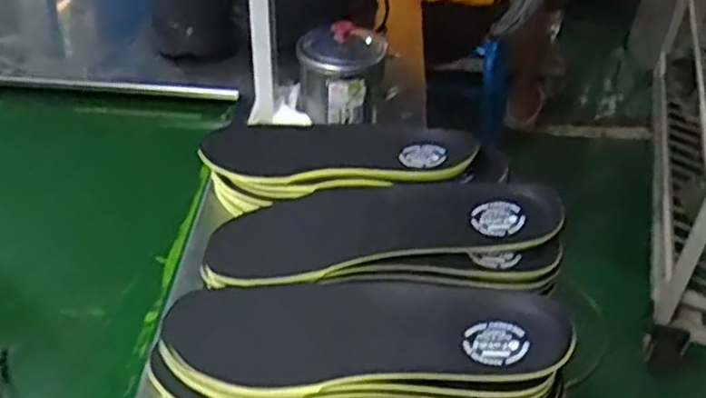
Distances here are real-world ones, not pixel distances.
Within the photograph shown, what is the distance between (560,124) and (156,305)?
65.82 inches

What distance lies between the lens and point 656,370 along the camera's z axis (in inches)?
54.62

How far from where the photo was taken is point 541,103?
2038 millimetres

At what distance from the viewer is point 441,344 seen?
18.95 inches

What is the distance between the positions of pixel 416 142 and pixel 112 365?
33.0 centimetres

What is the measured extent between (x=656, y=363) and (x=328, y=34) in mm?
1003

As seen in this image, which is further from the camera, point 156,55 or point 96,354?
point 156,55

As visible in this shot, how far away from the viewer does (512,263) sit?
1.812 ft

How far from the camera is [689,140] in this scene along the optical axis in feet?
5.267

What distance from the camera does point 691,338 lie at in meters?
1.301

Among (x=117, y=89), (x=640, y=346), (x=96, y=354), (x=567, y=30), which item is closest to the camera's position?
(x=96, y=354)

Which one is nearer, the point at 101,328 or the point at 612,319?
the point at 101,328

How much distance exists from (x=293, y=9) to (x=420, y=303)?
68.6 centimetres

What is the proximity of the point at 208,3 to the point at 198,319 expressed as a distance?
1.620 feet

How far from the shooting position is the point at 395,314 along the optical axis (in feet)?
1.680

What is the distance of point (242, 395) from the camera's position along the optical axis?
1.587 ft

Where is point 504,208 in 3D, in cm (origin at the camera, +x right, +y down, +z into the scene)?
(12.2, 0.8, 57.0)

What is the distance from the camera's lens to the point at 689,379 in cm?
138.3

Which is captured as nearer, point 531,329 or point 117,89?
point 531,329

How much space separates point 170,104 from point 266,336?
423 millimetres

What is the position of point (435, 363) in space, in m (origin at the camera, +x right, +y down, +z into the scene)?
(0.055, 0.111, 0.474)

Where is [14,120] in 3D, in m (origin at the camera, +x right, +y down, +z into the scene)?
(-0.403, -0.094, 0.840)

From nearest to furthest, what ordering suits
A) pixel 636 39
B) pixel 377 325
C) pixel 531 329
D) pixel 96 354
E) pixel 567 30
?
1. pixel 531 329
2. pixel 377 325
3. pixel 96 354
4. pixel 567 30
5. pixel 636 39
